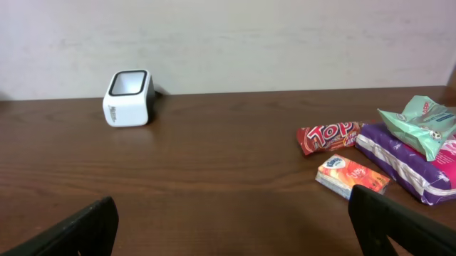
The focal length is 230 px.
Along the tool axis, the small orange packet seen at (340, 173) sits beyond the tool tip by 175 mm.
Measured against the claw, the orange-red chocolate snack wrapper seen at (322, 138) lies right.
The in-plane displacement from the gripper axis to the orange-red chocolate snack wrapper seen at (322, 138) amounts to 149 mm to the right and 95 mm down.
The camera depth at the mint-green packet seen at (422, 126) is 292 mm.
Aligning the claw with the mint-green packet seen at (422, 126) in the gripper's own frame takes 249 mm to the right and 50 mm down.
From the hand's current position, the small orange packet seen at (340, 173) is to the right.
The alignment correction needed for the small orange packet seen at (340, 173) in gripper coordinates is 147 mm to the right and 107 mm down.
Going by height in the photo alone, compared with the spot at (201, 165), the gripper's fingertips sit lower.
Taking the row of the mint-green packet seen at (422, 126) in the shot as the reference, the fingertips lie below it.
